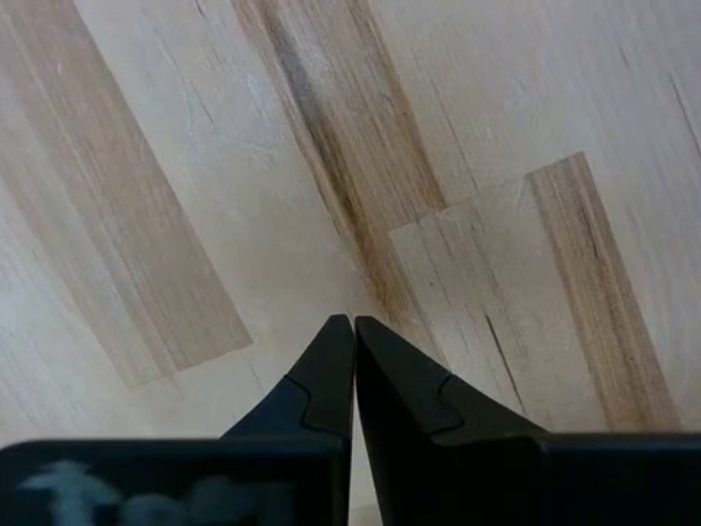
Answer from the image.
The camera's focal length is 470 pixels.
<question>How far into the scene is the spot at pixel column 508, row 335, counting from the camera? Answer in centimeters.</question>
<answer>The estimated depth of the spot at pixel column 508, row 335 from the camera is 11.5 cm.</answer>
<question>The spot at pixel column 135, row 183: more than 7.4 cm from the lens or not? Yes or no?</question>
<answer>Yes.</answer>
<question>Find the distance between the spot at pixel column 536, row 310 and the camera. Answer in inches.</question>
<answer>Relative to the camera, the spot at pixel column 536, row 310 sits at a depth of 4.4 in.</answer>
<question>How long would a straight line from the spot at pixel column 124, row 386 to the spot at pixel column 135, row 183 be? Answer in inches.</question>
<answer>From the spot at pixel column 124, row 386 to the spot at pixel column 135, row 183 it is 2.3 in.</answer>
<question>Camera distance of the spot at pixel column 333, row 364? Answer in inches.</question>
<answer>The spot at pixel column 333, row 364 is at a depth of 3.1 in.</answer>
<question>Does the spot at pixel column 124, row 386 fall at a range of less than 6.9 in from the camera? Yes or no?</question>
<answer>Yes.</answer>
